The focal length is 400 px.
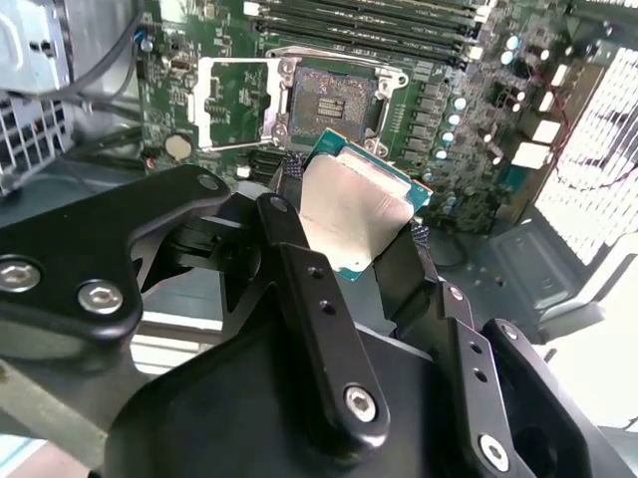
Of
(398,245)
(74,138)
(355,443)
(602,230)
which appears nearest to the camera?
(355,443)

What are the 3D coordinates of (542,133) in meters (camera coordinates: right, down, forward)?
(0.159, -0.073, 0.276)

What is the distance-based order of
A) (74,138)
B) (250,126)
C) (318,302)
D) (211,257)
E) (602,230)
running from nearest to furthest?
(318,302), (211,257), (602,230), (250,126), (74,138)

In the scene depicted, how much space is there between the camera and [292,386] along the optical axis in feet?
0.219

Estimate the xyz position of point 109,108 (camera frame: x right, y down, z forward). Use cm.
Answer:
(-16.7, -10.4, 31.5)

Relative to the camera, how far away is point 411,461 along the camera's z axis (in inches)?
2.54

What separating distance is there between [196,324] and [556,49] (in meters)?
0.295

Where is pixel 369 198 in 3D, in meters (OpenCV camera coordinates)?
(0.019, -0.014, 0.142)

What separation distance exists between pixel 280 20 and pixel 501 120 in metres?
0.178

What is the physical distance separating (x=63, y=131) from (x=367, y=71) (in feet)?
0.796

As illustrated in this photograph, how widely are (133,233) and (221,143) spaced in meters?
0.253

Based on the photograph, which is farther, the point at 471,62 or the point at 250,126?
the point at 250,126

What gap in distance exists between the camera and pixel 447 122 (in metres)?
0.301

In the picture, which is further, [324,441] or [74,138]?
[74,138]

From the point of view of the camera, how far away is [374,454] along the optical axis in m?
0.061

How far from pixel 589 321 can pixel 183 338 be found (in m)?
0.228

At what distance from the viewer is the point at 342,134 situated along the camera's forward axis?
30.5cm

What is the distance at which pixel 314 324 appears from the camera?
0.072 meters

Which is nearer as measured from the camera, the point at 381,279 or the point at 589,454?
the point at 589,454

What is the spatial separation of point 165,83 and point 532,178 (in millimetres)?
285

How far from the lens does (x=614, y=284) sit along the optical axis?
0.216 m

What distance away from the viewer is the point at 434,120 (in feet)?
0.983

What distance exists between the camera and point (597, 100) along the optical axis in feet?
0.813
